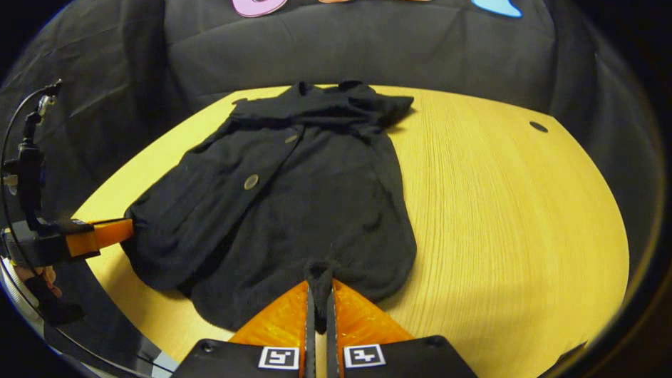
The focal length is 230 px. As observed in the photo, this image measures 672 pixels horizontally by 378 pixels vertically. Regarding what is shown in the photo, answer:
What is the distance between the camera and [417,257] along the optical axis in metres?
0.187

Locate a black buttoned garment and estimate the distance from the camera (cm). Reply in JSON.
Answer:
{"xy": [291, 212], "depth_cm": 23.1}

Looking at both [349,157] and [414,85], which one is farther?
[414,85]

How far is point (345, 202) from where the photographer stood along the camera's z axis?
0.237m

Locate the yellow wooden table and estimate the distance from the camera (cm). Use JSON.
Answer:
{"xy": [504, 212], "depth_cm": 21.9}

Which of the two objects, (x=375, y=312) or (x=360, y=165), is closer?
(x=375, y=312)

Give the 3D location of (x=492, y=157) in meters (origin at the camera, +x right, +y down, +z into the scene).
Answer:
(0.245, -0.059, 0.307)

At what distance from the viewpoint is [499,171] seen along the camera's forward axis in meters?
0.279

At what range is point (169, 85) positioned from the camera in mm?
851

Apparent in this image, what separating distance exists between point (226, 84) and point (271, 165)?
0.784 metres

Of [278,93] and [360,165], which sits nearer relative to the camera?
[360,165]

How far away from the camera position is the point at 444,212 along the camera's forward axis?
226 mm

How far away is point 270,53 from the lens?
67.4 centimetres

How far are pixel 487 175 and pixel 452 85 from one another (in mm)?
485

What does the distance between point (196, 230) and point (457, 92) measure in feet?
2.473

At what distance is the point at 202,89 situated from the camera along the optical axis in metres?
0.859

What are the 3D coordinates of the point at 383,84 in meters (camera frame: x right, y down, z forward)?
(0.155, -0.369, 0.659)

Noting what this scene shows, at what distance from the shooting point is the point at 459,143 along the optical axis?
340 millimetres

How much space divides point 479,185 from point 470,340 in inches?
8.17

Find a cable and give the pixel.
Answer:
(5, 143)
